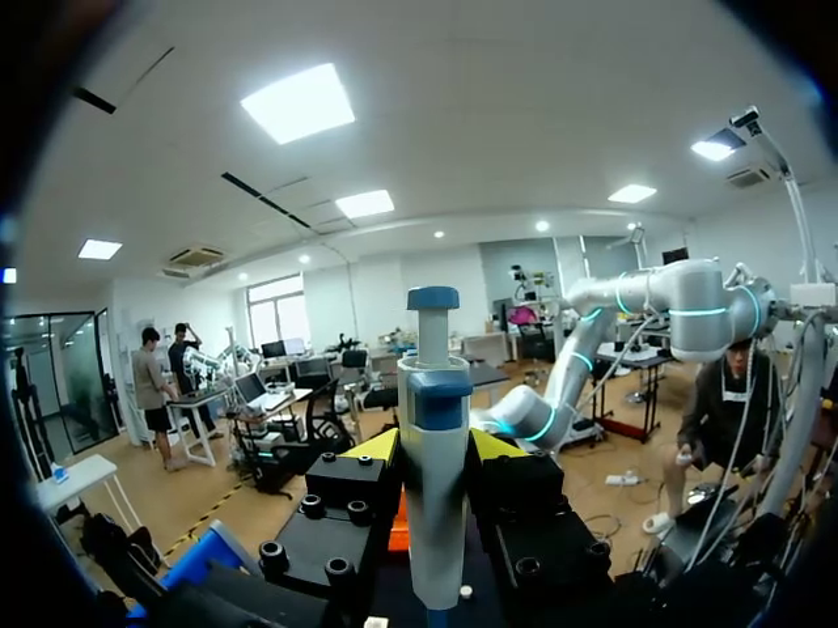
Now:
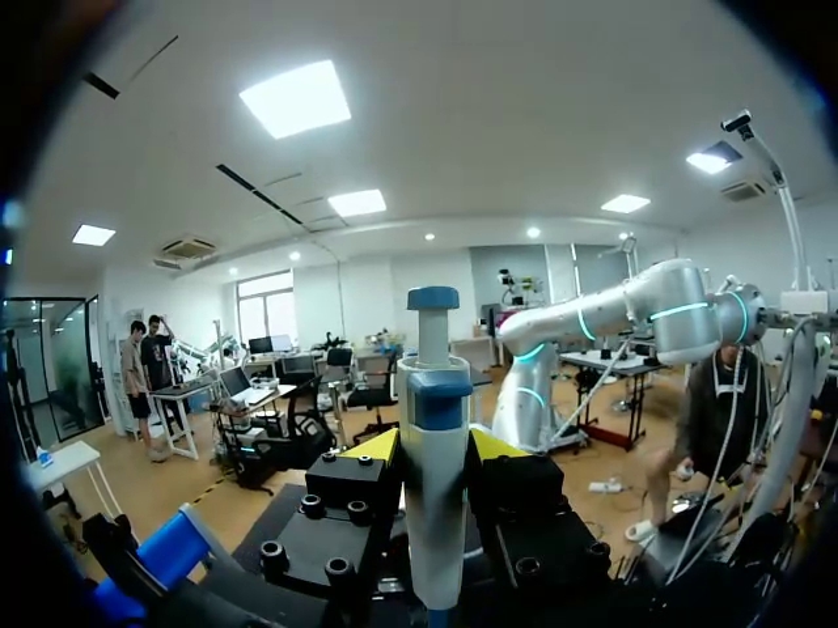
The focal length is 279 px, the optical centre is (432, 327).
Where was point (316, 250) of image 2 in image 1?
[325, 252]
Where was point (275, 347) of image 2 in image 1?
[288, 351]
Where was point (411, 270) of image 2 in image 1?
[422, 268]
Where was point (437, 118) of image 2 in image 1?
[441, 116]
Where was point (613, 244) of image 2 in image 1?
[622, 234]
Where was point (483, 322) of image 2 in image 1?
[496, 318]
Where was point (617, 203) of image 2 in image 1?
[623, 194]
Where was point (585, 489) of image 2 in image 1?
[602, 483]
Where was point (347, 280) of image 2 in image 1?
[358, 281]
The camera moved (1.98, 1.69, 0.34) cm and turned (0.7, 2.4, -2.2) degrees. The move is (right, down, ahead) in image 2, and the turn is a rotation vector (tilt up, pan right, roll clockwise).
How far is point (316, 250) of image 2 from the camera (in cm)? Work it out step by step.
Match in image 1: (325, 252)
Lens distortion: too large to triangulate
Estimated depth ≈ 425.5 cm
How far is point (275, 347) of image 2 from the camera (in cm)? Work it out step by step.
Match in image 1: (288, 351)
Lens distortion: too large to triangulate
Estimated depth ≈ 521.4 cm
